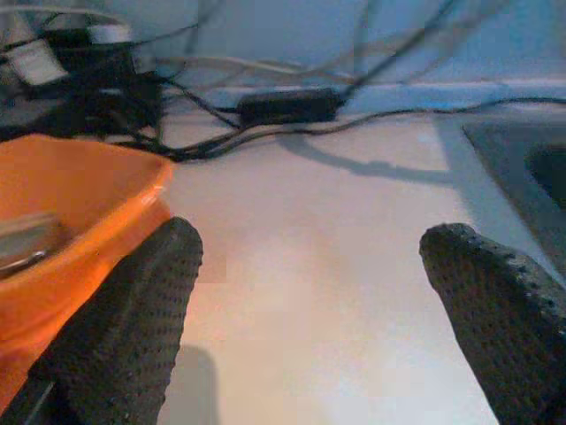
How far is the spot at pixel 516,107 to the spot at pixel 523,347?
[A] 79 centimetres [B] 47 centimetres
B
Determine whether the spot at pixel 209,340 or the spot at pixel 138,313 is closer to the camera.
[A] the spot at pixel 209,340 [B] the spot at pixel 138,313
B
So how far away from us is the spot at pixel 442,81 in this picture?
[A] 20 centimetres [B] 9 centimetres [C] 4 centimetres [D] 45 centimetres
D
